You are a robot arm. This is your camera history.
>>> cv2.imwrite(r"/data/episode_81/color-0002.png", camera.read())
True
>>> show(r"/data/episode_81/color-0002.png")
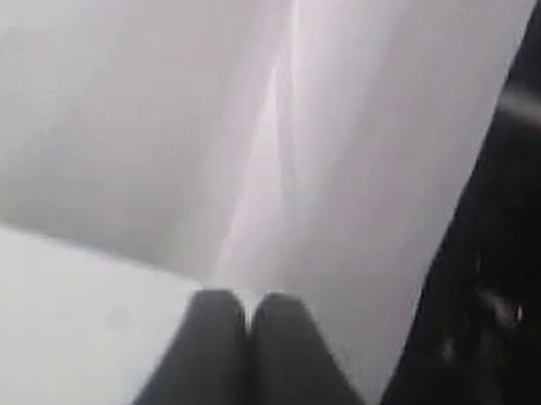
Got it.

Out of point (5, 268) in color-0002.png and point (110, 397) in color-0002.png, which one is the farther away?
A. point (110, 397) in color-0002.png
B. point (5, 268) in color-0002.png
B

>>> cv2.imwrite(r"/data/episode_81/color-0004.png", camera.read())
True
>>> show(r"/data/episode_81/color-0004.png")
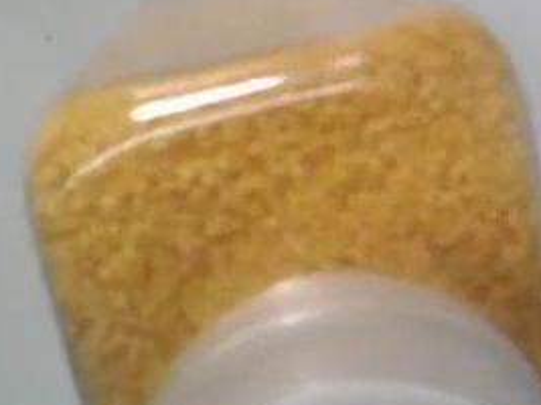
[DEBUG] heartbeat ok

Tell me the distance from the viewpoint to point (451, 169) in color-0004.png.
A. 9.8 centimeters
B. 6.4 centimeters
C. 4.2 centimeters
A

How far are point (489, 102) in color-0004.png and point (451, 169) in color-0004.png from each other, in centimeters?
0.8 centimeters

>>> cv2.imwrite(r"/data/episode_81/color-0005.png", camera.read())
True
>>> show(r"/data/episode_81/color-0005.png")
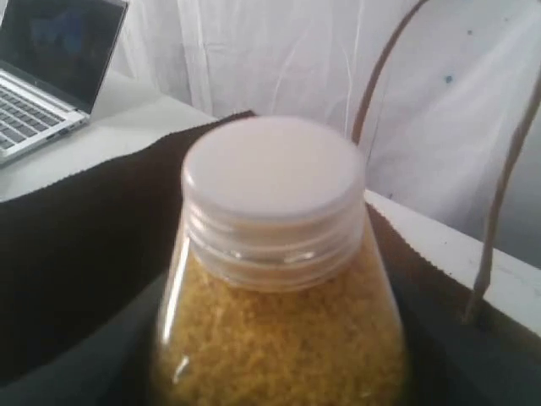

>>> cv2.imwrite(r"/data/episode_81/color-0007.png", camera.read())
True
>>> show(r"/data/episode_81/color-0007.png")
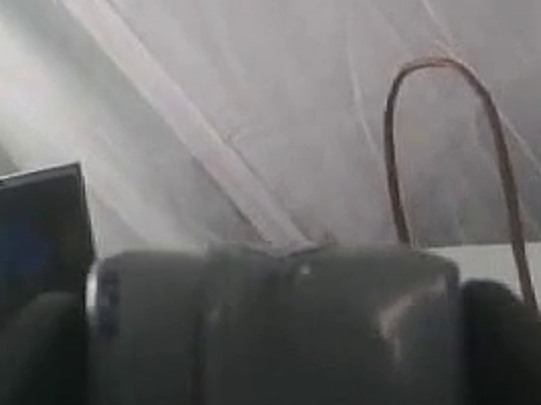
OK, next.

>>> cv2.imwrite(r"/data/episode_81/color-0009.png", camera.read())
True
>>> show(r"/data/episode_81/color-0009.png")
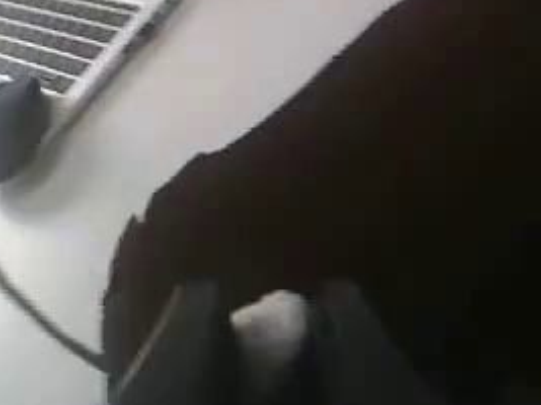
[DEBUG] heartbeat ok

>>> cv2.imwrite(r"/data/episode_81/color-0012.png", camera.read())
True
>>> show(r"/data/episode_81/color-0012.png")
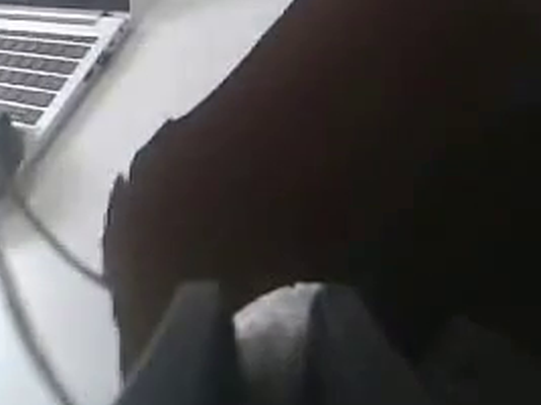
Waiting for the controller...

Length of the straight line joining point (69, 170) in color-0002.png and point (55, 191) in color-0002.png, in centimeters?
2.0 centimeters

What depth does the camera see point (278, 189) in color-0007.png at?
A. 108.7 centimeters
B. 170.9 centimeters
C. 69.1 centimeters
A

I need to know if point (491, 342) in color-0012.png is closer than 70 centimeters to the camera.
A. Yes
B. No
A

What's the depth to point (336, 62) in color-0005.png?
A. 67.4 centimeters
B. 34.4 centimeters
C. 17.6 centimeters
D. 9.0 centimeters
A

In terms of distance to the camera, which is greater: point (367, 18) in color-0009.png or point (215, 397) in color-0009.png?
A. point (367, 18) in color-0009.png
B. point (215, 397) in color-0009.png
A

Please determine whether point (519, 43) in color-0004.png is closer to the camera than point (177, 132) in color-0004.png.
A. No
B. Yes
A

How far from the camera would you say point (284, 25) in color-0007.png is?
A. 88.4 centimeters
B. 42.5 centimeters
A

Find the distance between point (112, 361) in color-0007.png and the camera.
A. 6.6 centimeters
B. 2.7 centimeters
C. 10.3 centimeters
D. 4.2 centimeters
C

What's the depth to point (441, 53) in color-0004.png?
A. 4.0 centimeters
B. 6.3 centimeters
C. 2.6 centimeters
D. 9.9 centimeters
D

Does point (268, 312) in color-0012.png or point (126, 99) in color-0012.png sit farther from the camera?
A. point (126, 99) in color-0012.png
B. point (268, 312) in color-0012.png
A

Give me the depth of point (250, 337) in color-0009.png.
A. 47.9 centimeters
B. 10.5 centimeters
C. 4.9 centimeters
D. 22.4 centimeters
B

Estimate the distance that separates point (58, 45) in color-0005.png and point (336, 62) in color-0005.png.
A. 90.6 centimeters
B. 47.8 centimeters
B

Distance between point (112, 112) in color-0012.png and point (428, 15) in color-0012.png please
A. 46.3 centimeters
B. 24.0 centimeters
A

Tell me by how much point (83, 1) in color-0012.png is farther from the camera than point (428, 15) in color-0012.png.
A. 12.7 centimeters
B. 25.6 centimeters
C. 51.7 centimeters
C

